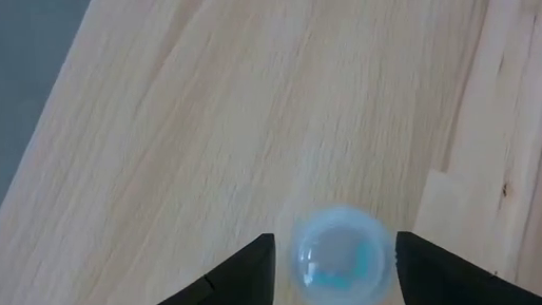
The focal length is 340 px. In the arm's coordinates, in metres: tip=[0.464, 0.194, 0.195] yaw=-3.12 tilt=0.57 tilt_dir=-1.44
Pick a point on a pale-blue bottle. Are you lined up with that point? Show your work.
Pale-blue bottle: pixel (344, 259)
Going straight down, the gripper lands at: (333, 253)
Error right in the image ≈ 0.005 m
Error up in the image ≈ -0.002 m
Image right, in the arm's axes = (cos(yaw), sin(yaw)) = (cos(-3.12), sin(-3.12)) = (-1.000, -0.022)
Image up, in the arm's axes = (-sin(yaw), cos(yaw)) = (0.022, -1.000)
Move = error right * image right + error up * image up = 0.005 * (-1.000, -0.022) + (-0.002) * (0.022, -1.000) = (-0.005, 0.002) m
Goal = tip + move = (0.464, 0.194) + (-0.005, 0.002) = (0.459, 0.196) m
Distance to move = sqrt((-0.005)^2 + 0.002^2) = 0.005 m
Lined up (within 0.02 m)? 0.005 < 0.02, so yes
